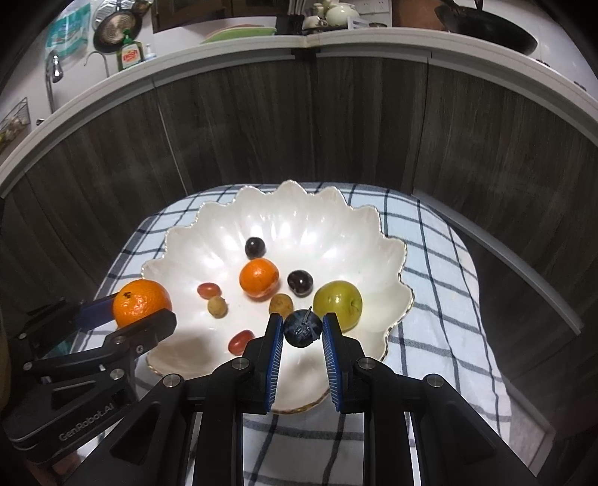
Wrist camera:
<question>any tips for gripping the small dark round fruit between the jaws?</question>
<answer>light grip, avoid squashing it</answer>
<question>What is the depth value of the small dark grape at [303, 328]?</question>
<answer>11.5 cm</answer>
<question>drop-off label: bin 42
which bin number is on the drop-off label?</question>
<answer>The drop-off label says bin 42.</answer>
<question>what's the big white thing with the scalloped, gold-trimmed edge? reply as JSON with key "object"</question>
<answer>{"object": "bowl"}</answer>
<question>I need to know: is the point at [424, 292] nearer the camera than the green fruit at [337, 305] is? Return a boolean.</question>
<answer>False</answer>
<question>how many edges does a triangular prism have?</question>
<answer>nine edges</answer>
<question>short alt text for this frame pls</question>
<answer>Robot grippers picking fruit from a scalloped bowl</answer>
